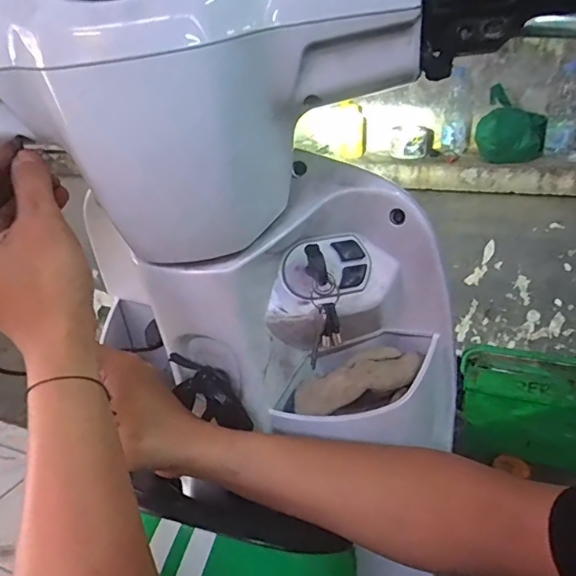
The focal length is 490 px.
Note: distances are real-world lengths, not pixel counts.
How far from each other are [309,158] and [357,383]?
200 millimetres

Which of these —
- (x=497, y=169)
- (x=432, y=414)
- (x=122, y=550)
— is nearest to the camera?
(x=122, y=550)

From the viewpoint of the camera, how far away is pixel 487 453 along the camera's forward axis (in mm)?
1373

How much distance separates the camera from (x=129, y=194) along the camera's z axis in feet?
0.99

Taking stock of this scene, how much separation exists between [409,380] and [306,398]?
99 millimetres

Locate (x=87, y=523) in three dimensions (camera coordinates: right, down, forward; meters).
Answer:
(-0.102, 0.120, 0.249)

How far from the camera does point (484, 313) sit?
1473 millimetres

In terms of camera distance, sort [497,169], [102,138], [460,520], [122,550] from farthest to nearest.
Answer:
[497,169] > [460,520] > [102,138] > [122,550]

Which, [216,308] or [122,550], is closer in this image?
[122,550]

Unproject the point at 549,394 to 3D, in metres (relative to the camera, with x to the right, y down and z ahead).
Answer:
(0.691, 0.281, 1.294)

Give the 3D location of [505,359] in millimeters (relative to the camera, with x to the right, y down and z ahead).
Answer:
(626, 207, 1409)

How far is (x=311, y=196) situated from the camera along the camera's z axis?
1.275 ft

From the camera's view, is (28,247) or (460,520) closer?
(28,247)

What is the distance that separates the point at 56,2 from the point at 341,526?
15.13 inches

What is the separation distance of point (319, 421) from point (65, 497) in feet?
0.79

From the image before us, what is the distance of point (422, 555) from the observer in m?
0.36

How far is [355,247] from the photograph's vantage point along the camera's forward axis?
0.42 m

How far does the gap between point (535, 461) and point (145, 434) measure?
132.6cm

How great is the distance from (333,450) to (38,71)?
1.036 ft

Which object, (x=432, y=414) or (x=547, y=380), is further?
(x=547, y=380)

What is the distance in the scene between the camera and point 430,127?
58.26 inches

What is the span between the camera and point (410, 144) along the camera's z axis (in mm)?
1395

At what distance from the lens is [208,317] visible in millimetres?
382
